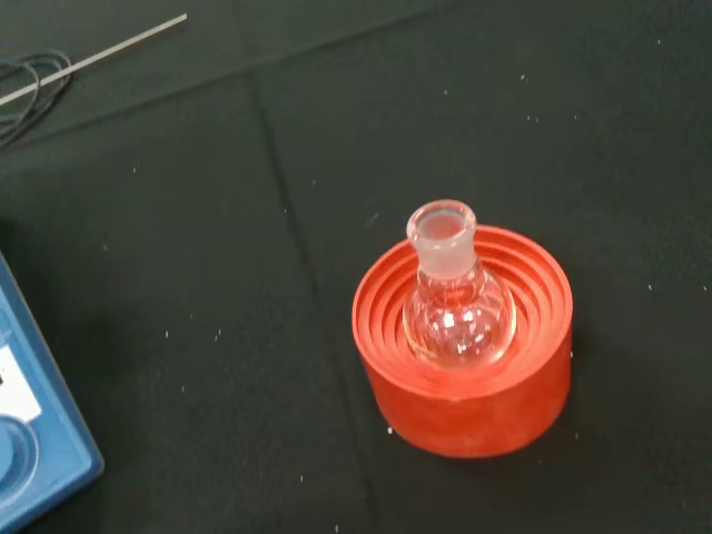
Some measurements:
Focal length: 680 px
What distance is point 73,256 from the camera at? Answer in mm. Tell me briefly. It's about 439 millimetres away.
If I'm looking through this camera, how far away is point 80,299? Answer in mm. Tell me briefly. Point 80,299 sits about 412 millimetres away.
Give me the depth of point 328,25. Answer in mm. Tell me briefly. It's roughly 564 millimetres from the lens.
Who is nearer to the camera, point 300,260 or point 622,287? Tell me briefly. point 622,287
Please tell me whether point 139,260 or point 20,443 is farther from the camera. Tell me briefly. Point 139,260, by depth.
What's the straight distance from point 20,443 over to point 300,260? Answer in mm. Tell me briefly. roughly 170 millimetres
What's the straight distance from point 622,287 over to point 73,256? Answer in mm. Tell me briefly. Approximately 329 millimetres.
